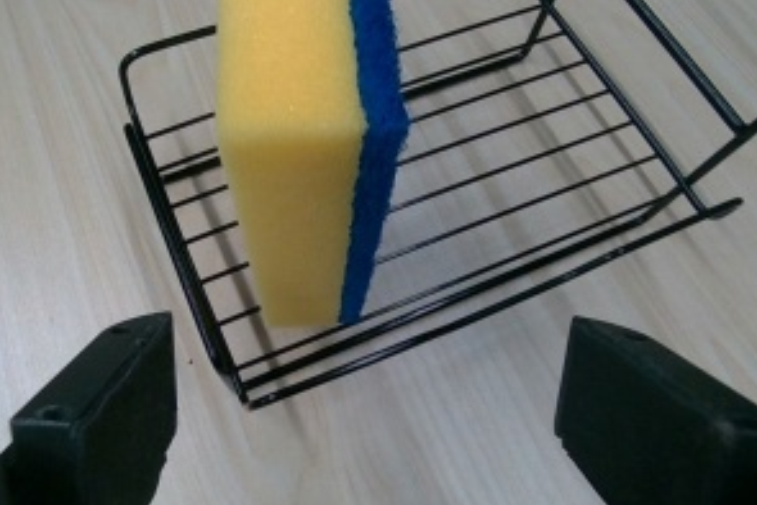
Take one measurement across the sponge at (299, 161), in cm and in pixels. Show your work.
Real span ≈ 3.1 cm
Edge pixels: (224, 161), (393, 161)
Span in the image = 393 − 224 = 169 px
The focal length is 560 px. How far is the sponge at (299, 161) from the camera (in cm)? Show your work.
Distance = focal length × real span / span in the image = 560 × 3.1 / 169 = 10.3 cm
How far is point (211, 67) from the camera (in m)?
0.285
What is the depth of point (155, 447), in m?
0.087
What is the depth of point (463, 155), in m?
0.267
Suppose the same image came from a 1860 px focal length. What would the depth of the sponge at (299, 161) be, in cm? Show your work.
Distance = focal length × real span / span in the image = 1860 × 3.1 / 169 = 34.1 cm
